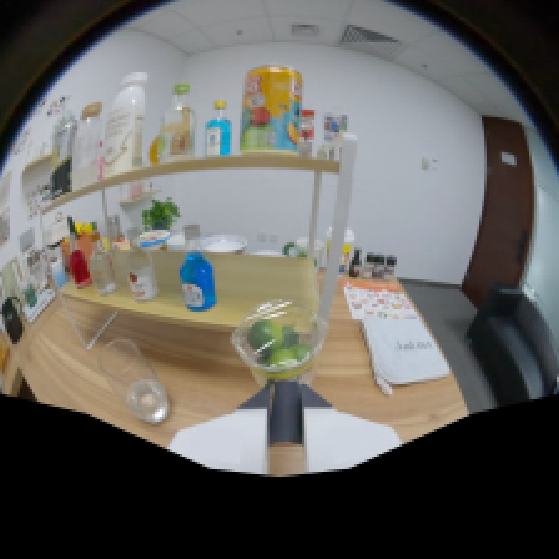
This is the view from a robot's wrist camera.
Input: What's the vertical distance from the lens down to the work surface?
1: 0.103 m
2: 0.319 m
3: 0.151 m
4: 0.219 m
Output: 2
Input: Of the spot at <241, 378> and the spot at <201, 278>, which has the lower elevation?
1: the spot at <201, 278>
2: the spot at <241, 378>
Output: 2
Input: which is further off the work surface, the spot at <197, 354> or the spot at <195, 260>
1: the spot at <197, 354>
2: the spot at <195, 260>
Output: 2
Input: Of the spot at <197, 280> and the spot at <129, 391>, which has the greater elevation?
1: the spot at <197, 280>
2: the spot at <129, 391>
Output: 1
